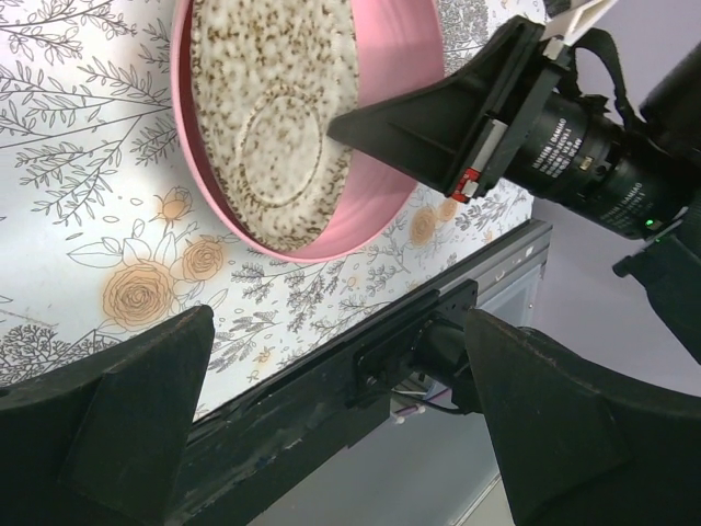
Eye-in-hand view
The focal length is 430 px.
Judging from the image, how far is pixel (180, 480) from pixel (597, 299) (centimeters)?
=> My estimate is 57.5 cm.
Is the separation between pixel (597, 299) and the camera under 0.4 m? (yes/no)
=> No.
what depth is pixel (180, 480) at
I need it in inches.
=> Roughly 12.1 in from the viewpoint.
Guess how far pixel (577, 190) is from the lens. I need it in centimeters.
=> Close to 25.0 cm.
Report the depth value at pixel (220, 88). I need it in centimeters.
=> Close to 20.8 cm.
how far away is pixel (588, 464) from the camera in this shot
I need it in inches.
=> Looks like 3.0 in.
